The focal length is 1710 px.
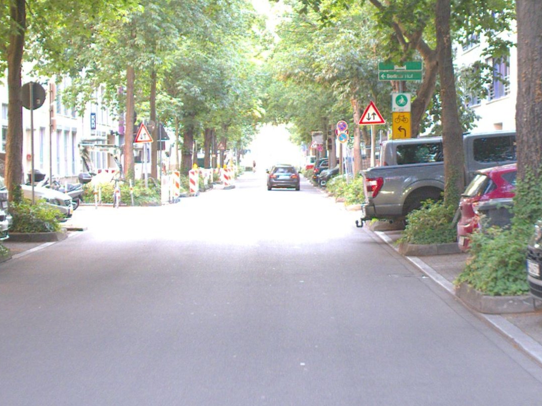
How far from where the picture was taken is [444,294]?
65.4 ft

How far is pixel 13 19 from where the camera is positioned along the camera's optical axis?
3904 cm

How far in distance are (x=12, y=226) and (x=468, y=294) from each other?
11.0 meters

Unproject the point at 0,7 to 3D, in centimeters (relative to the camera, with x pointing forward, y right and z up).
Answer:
(4011, -633, 456)

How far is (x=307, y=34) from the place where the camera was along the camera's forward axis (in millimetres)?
63391

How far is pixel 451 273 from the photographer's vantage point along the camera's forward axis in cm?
2386

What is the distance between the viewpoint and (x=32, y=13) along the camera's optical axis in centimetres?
3581

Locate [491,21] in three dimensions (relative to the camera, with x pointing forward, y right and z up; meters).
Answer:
(31.46, 4.07, 3.34)

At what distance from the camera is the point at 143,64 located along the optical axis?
199 feet

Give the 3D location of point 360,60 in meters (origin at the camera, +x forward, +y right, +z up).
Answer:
(50.77, 2.67, 4.21)

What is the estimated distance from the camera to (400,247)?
30462 mm

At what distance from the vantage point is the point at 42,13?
35.2 m

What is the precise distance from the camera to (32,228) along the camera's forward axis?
35000mm
